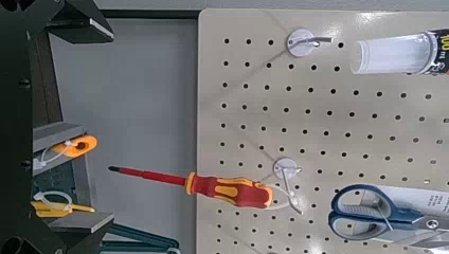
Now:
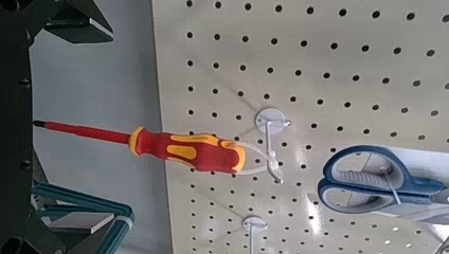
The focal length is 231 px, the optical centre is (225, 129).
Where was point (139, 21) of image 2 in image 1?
[182, 94]
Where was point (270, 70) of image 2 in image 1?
[284, 130]
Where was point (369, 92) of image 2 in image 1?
[359, 145]
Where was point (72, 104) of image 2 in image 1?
[118, 156]
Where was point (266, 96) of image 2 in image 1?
[281, 149]
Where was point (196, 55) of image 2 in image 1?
[228, 119]
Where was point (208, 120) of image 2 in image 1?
[235, 168]
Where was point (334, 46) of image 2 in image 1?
[329, 112]
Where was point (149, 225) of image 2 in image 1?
out of view
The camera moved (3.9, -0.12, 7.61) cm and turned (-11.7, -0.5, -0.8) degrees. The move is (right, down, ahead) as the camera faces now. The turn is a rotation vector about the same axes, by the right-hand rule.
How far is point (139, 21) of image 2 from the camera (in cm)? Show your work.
Same point in image 1: (182, 94)
Lens distortion: small
Without the rotation = (182, 94) rotated by (11.7, 0.5, 0.8) degrees = (183, 43)
Parallax in x = 183 - 139 = 44 px
Pixels from centre = 183 - 225 = -42 px
Depth = (focal length * move right - pixels from centre * move ahead) / parallax = (231 * 3.9 - (-42) * 7.61) / 44 = (900.9 - (-319.62)) / 44 = 1220.52 / 44 = 27.7 cm
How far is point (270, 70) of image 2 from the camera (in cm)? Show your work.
Same point in image 1: (284, 130)
Lens distortion: small
Without the rotation = (284, 130) rotated by (11.7, 0.5, 0.8) degrees = (288, 83)
Parallax in x = 288 - 270 = 18 px
Pixels from centre = 288 - 225 = 63 px
Depth = (focal length * move right - pixels from centre * move ahead) / parallax = (231 * 3.9 - 63 * 7.61) / 18 = (900.9 - 479.43) / 18 = 421.47 / 18 = 23.4 cm
